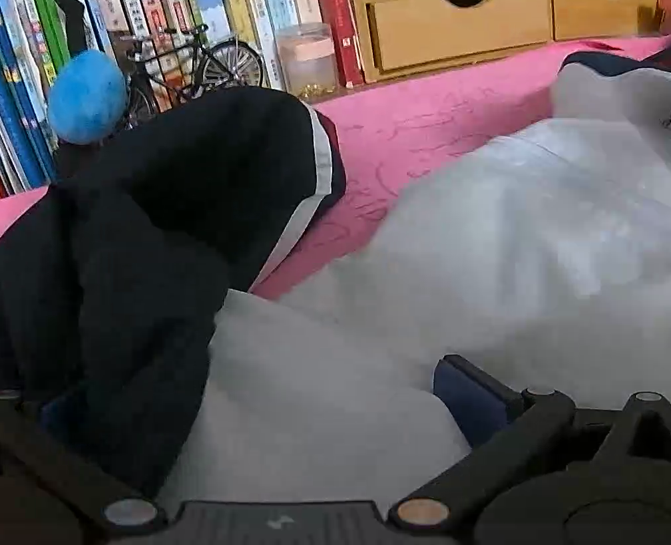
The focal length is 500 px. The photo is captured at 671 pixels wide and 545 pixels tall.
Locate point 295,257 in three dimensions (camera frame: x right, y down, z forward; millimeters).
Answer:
(-19, -7, 237)

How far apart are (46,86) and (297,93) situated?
0.754 feet

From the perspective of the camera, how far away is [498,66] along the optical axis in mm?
448

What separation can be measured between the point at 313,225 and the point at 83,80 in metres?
0.230

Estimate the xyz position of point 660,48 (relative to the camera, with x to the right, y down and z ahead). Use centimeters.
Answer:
(39.1, -25.2, 44.8)

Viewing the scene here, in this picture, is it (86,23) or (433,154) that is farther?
(86,23)

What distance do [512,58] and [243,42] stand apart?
0.278 m

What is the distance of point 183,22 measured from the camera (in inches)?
15.46

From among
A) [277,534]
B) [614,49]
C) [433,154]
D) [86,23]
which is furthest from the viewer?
[614,49]

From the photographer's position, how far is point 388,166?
30.1 cm

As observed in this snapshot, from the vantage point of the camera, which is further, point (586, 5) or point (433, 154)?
point (586, 5)

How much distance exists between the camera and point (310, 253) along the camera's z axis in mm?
239

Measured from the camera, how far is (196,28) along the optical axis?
0.399m

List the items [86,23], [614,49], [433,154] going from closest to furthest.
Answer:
[433,154], [86,23], [614,49]

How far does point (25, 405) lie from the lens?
0.268ft

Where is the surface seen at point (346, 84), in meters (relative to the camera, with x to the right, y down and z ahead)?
(0.013, -0.178, 0.453)

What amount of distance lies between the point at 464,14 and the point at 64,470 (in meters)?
0.508

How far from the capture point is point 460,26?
1.472 ft

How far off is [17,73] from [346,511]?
0.416m

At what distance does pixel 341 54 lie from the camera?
17.20 inches

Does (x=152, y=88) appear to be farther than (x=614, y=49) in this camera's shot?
No

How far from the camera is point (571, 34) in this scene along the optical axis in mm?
496

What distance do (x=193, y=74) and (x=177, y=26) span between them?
1.89 inches
